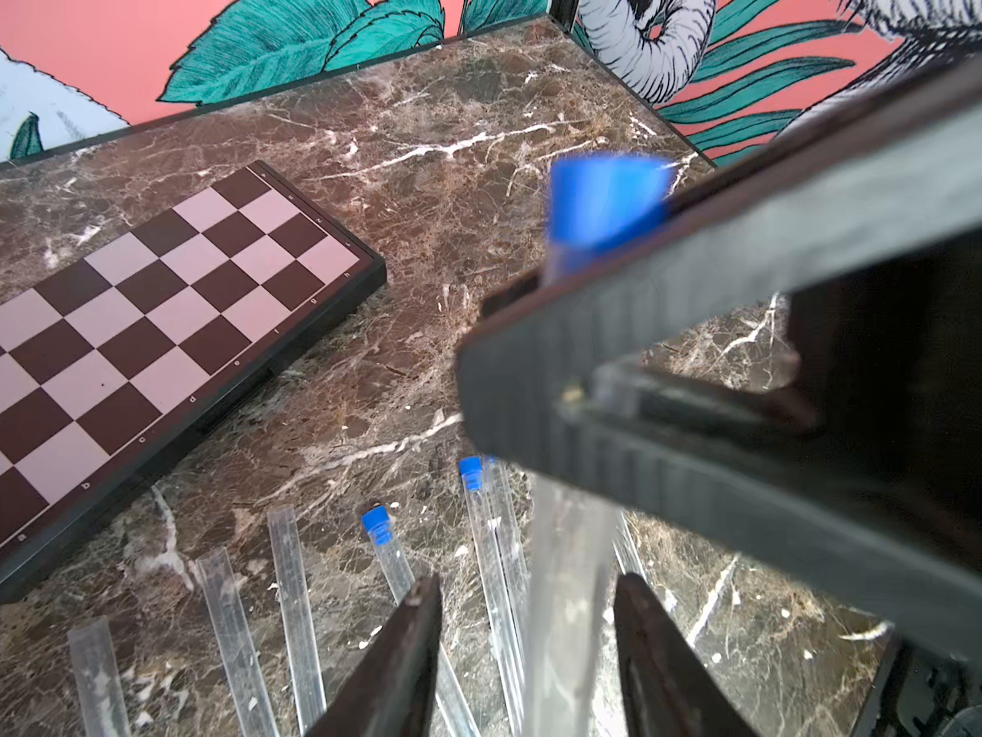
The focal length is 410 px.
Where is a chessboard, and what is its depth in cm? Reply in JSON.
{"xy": [96, 374], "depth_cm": 25.8}
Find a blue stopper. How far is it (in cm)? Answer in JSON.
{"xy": [378, 528], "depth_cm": 26.8}
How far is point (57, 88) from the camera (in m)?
0.355
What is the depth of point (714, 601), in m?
0.300
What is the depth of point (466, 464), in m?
0.298
